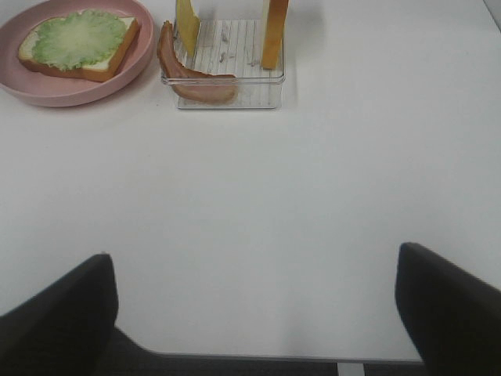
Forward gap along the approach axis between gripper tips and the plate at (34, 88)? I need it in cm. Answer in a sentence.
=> The axial distance from the jaws to the plate is 37.4 centimetres.
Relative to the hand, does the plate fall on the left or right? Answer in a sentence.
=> From the hand's current position, the plate is to the left.
